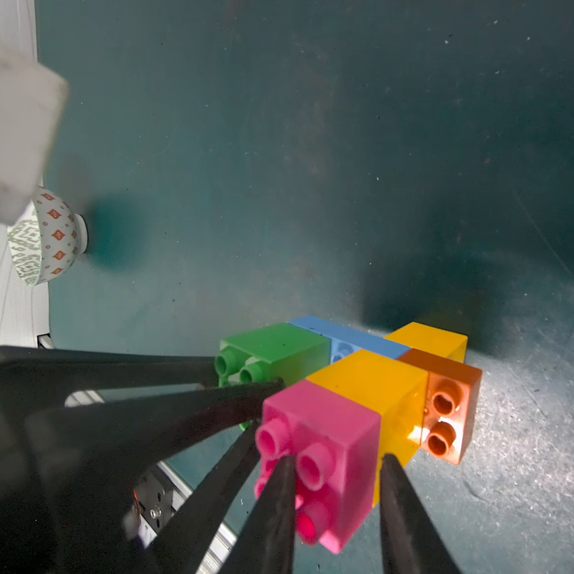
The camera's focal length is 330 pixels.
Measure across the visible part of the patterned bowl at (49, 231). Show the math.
True span ≈ 10.3 cm
Edges: (17, 273), (70, 210)
Span in pixels = √((70 − 17)² + (273 − 210)²) = 82 px
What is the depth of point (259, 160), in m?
0.242
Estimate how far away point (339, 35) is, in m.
0.199
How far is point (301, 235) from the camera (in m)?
0.228
